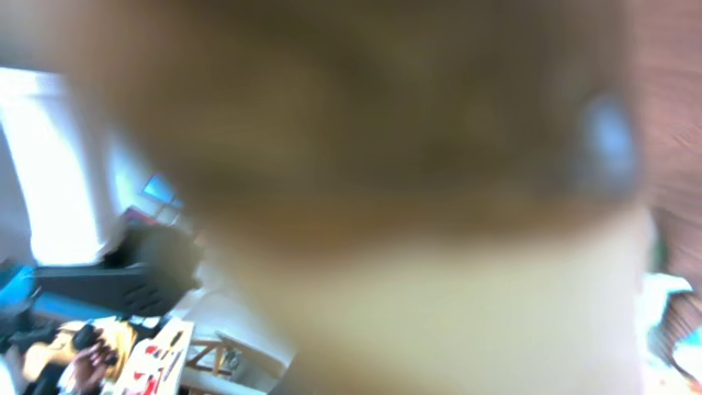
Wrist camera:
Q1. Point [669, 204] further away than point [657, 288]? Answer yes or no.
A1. yes

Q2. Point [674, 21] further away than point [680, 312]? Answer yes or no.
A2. yes

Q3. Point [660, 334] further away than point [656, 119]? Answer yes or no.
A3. no

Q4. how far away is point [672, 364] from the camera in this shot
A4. ~30.7 cm

